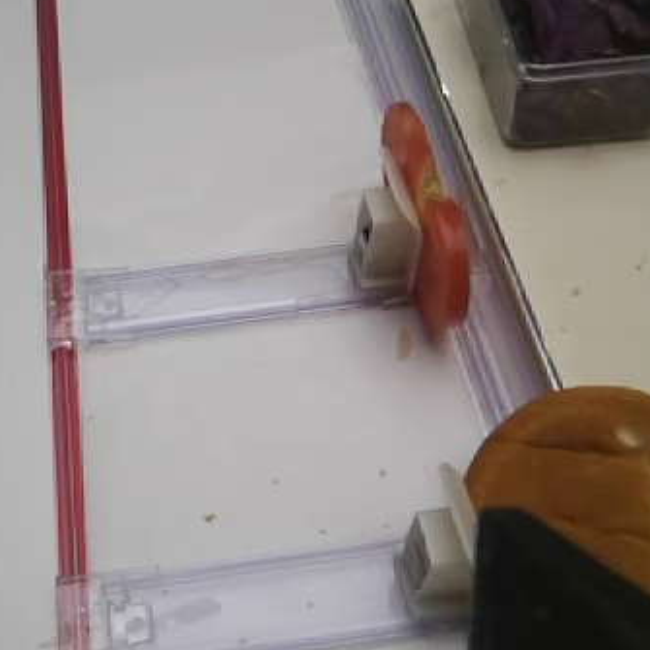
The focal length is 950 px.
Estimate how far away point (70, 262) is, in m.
0.422
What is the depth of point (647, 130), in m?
0.440
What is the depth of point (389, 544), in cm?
34.3
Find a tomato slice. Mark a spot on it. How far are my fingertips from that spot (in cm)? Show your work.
Where the fingertips would meet: at (216, 576), depth: about 12.1 cm
Tomato slice: at (441, 288), depth: about 35.3 cm
Forward = object depth - fingertip depth = 35.3 - 12.1 = 23.2 cm
Right of the fingertips: about 8.6 cm
Down from the fingertips: about -5.4 cm
Total distance = sqrt(forward^2 + right^2 + down^2) = sqrt(23.2^2 + 8.6^2 + (-5.4)^2) = 25.3 cm
